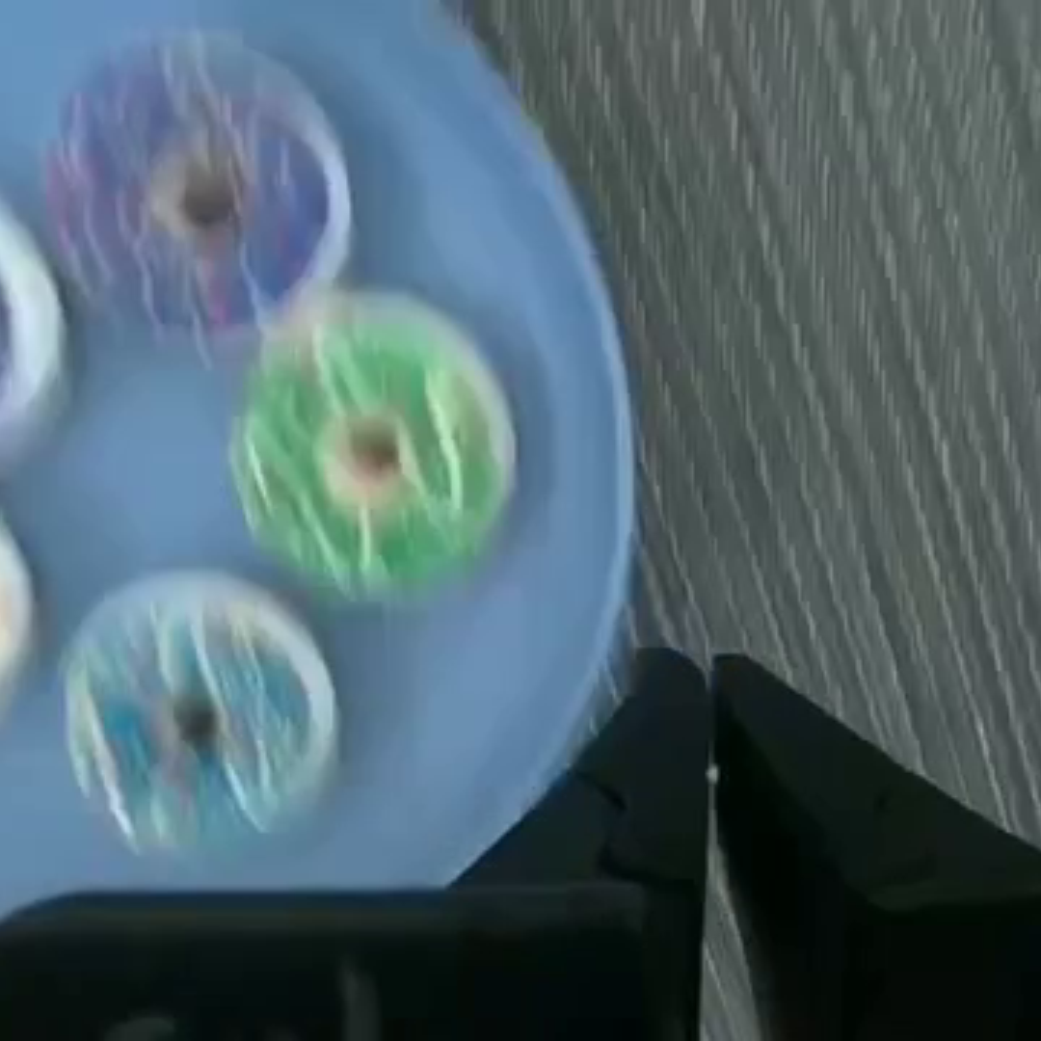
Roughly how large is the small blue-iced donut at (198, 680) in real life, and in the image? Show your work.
Physical size ≈ 5.2 cm
Edge pixels: (180, 577), (218, 840)
Apparent size = sqrt((218 - 180)^2 + (840 - 577)^2) = 266 px
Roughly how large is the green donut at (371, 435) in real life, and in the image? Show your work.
Physical size ≈ 5.3 cm
Edge pixels: (371, 296), (371, 594)
Apparent size = 594 - 296 = 298 px
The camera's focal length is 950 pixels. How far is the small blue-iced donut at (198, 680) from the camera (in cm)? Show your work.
Depth = focal length * physical size / apparent size = 950 * 5.2 / 266 = 18.6 cm
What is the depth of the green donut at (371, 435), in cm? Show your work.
Depth = focal length * physical size / apparent size = 950 * 5.3 / 298 = 16.9 cm
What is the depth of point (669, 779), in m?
0.07
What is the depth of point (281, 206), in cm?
16.1
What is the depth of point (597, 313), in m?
0.16
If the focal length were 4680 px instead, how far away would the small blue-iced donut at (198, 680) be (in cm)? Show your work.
Depth = focal length * physical size / apparent size = 4680 * 5.2 / 266 = 91.5 cm
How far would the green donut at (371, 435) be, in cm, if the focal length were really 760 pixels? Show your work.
Depth = focal length * physical size / apparent size = 760 * 5.3 / 298 = 13.5 cm
